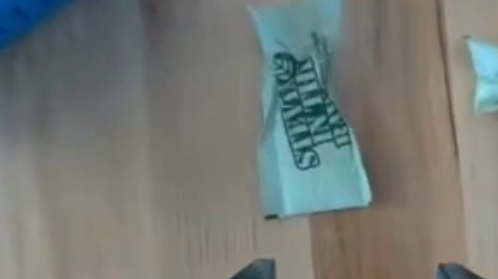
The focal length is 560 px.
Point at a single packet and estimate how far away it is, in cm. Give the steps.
Location: (309, 104)
Endpoints: (289, 0), (318, 212)
Size in the image = √((318 − 289)² + (212 − 0)²) = 214 px
Physical size ≈ 5.9 cm
Distance = focal length × physical size / size in the image = 560 × 5.9 / 214 = 15.4 cm
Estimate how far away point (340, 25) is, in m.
0.164
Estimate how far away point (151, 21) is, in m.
0.161
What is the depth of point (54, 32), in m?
0.160
